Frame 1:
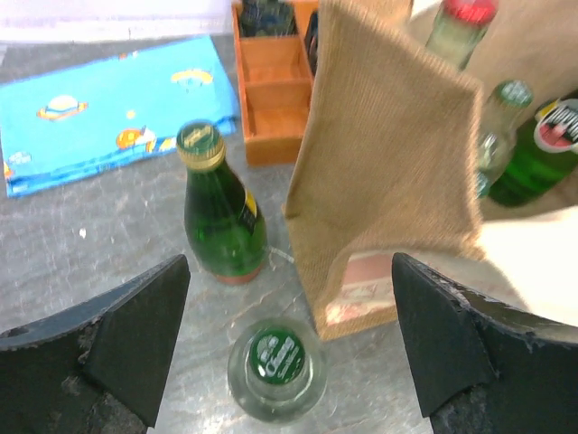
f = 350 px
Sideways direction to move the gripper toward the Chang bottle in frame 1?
Right

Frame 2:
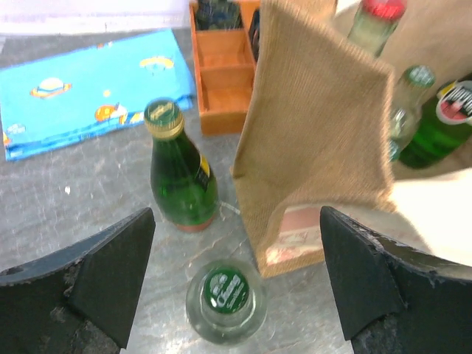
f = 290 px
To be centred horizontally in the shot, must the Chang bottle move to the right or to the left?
Left

